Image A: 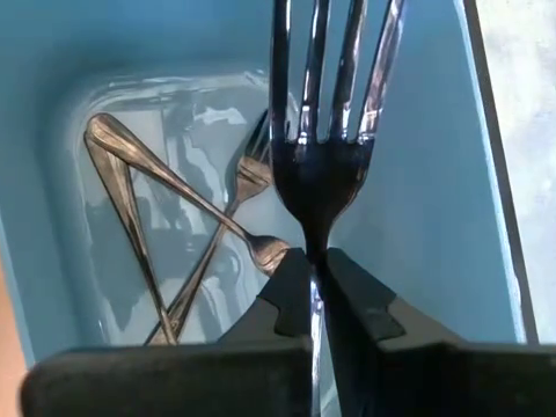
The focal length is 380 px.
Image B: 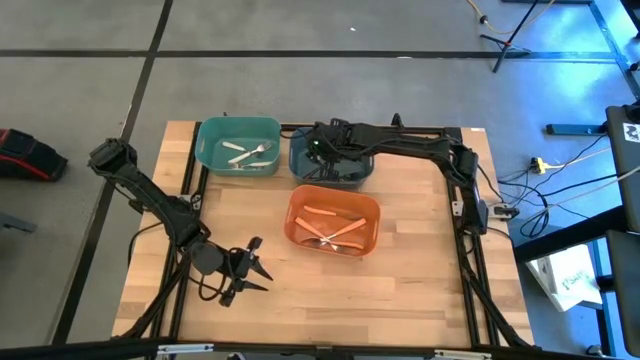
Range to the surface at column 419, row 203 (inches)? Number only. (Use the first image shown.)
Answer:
7.3
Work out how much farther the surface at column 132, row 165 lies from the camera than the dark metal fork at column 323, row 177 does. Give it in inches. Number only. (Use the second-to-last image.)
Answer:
4.0
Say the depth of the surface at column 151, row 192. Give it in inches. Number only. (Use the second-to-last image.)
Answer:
8.1
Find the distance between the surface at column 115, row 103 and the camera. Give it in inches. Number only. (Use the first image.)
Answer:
7.7
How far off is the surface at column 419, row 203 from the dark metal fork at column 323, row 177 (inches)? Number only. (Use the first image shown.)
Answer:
4.2
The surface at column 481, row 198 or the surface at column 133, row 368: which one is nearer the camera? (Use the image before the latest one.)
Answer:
surface at column 133, row 368
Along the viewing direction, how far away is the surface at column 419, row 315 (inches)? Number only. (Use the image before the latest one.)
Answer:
2.7
